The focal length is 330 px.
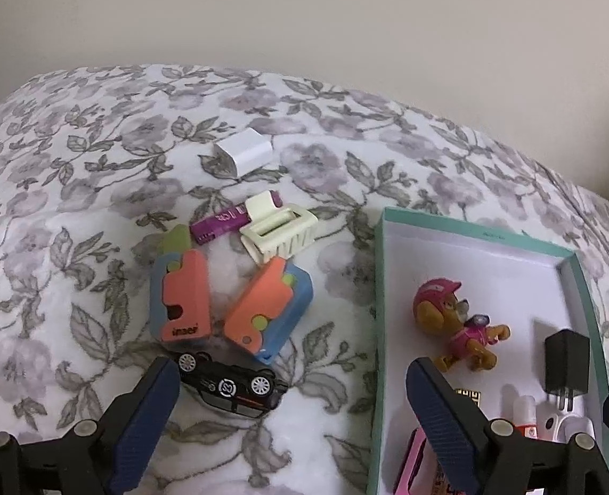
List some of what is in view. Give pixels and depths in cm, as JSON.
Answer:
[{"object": "floral bedspread", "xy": [26, 227], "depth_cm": 24.6}]

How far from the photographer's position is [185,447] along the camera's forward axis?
0.17 metres

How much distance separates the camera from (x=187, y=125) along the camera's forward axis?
351 mm

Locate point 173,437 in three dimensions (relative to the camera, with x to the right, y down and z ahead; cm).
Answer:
(-8.1, 11.8, 16.7)

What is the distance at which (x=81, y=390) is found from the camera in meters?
0.17

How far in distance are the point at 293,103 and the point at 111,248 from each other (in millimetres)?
282

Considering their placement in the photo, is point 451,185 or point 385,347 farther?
point 451,185

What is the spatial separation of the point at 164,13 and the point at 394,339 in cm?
57.4

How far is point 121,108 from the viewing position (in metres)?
0.38

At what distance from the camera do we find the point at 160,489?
0.476 feet

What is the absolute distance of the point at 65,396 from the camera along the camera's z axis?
167mm

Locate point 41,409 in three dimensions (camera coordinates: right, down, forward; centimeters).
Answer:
(-19.0, 11.3, 15.7)

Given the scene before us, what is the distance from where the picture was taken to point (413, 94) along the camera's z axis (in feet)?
1.39

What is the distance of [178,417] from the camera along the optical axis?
17.6cm

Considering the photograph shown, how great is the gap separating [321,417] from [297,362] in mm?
40

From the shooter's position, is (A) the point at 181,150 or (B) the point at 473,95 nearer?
(A) the point at 181,150

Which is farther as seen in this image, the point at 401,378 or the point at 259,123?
the point at 259,123

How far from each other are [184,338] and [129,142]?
263 mm
